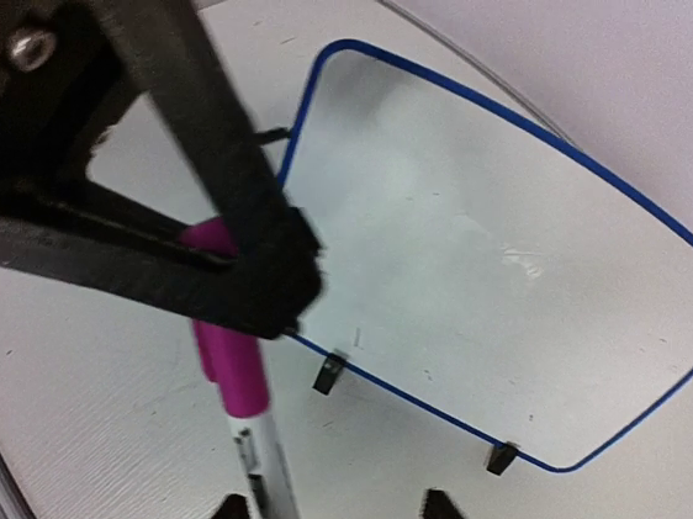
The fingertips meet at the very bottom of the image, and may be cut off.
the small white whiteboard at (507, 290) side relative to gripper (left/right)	Right
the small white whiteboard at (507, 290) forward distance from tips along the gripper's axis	15.0 cm
